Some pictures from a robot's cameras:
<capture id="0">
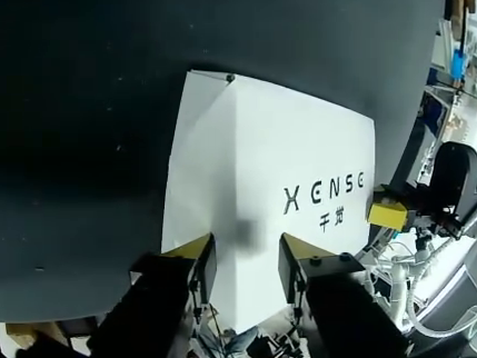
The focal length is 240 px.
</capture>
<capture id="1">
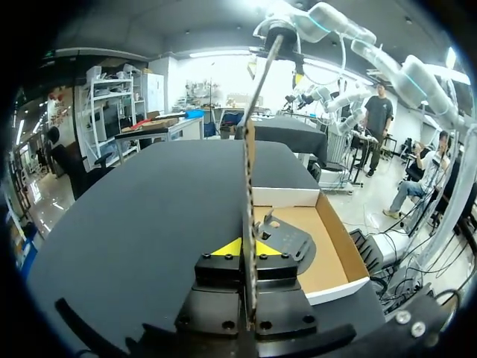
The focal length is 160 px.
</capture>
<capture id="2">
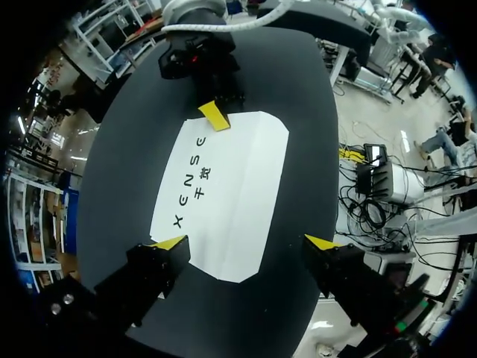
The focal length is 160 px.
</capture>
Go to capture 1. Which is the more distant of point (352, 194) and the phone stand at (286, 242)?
Point (352, 194).
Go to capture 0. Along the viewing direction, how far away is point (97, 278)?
15.2cm.
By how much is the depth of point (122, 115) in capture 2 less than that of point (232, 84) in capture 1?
348.1cm.
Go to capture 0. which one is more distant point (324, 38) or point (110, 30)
Point (324, 38).
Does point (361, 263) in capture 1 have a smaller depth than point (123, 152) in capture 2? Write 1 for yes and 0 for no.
1
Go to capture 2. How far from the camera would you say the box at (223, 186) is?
16.7cm.
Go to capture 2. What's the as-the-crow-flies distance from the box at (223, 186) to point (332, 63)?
176.8cm.
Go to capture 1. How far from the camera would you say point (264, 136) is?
112.9cm.
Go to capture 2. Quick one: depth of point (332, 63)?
105.2cm.
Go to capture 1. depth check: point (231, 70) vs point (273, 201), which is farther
Point (231, 70).
